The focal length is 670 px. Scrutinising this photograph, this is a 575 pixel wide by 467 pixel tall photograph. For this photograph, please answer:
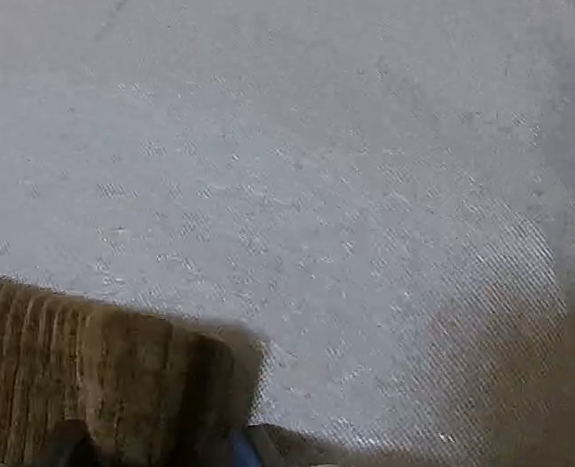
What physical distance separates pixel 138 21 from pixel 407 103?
4.44 inches

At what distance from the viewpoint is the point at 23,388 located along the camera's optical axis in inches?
6.52

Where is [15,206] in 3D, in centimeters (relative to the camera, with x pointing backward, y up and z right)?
(-21.7, 1.0, -9.3)

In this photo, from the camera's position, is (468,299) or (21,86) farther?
(21,86)

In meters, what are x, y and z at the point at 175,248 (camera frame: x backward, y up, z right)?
(-0.192, -0.004, -0.032)

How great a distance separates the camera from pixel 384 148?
19.0 cm

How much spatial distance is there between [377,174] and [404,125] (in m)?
0.018

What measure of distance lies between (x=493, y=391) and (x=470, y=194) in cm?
5.3

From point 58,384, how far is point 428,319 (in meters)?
0.096

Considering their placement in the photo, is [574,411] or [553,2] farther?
[553,2]

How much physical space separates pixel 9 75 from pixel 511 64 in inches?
7.51

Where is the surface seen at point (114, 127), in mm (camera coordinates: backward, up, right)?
(-221, 37, -58)

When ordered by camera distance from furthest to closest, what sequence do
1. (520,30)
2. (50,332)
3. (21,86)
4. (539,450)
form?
(21,86)
(520,30)
(50,332)
(539,450)

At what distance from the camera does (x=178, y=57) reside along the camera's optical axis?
0.229 meters

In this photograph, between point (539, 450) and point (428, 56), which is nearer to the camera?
point (539, 450)

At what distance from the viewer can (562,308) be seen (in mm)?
158

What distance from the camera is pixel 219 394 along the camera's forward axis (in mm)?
165

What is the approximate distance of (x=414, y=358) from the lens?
0.529 ft

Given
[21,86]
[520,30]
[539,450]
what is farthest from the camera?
[21,86]

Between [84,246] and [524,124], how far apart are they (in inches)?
5.39

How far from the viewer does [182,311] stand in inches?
7.17

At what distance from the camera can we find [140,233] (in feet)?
0.648

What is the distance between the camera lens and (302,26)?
8.67 inches
